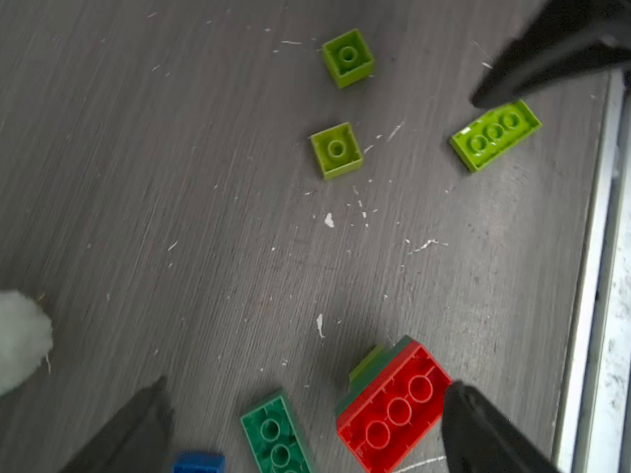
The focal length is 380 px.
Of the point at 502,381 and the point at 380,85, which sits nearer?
the point at 502,381

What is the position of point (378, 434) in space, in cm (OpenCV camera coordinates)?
(3.3, 9.7, 21.5)

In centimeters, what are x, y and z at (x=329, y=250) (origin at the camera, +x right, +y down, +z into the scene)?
(1.0, 0.9, 30.3)

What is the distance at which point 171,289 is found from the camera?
0.300m

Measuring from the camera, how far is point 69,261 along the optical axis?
30.3cm

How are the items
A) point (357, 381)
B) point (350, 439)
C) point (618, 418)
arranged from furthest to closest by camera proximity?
point (618, 418) → point (357, 381) → point (350, 439)

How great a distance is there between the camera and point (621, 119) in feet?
1.037

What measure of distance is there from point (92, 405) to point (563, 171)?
0.404 meters

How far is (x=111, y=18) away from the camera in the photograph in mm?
330

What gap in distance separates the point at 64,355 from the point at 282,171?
21.6 cm

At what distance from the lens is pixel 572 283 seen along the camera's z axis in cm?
30.1

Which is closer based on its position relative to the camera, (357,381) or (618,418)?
(357,381)

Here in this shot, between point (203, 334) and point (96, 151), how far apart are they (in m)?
0.173

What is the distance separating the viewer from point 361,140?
31.3 cm

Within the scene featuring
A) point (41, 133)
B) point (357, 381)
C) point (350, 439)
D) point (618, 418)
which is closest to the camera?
point (350, 439)

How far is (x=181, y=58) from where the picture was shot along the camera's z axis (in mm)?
323

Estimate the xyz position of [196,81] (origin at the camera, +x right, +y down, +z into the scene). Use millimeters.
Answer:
(-106, -129, 321)

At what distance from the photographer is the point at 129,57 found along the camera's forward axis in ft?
1.064

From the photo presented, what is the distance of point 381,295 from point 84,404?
0.777ft

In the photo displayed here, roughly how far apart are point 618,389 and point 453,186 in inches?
6.90

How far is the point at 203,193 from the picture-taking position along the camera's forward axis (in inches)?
12.15

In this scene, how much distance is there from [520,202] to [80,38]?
409 millimetres
